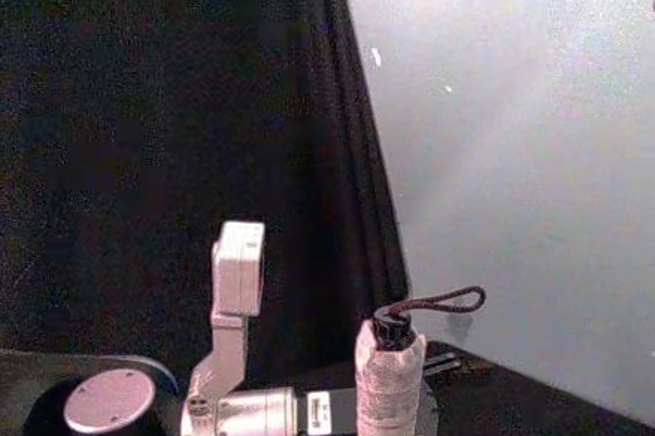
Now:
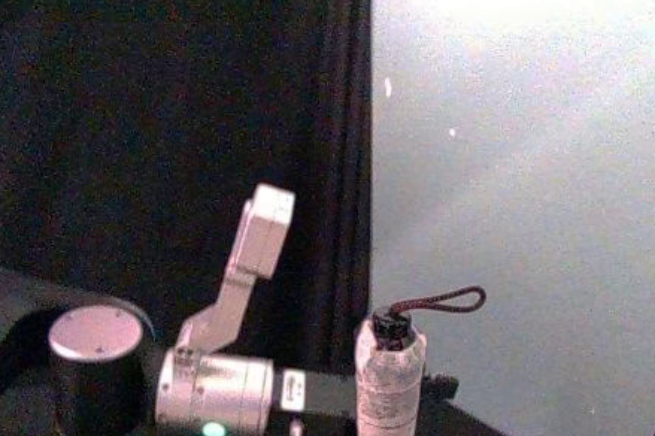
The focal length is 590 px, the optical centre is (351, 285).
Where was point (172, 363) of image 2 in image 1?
[189, 414]
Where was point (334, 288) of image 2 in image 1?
[369, 272]
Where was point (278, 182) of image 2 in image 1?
[288, 179]
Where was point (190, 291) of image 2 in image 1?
hidden
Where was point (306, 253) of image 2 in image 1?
[333, 242]
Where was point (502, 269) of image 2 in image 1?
[529, 222]
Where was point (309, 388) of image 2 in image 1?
[335, 409]
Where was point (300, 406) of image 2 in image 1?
[328, 430]
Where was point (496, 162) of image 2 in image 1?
[500, 110]
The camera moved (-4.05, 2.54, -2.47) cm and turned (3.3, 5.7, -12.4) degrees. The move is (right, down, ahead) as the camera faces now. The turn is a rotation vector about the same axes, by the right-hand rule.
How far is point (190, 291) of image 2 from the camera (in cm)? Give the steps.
Match in image 1: hidden, so can't triangulate
Depth by eye ≈ 91.9 cm
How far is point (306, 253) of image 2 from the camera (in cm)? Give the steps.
Match in image 1: (333, 242)
Lens distortion: small
Corrected for the turn = (333, 242) rotated by (-3.3, -5.7, 12.4) degrees = (281, 266)
Shift in x = 281 − 306 = -25 px
Pixels from centre = 281 − 351 = -70 px
Depth = (focal length × move right − pixels from centre × move ahead) ÷ shift = (590 × (-4.05) − (-70) × (-2.47)) ÷ (-25) = (-2389.5 − 172.9) ÷ (-25) = -2562.4 ÷ (-25) = 102.5 cm
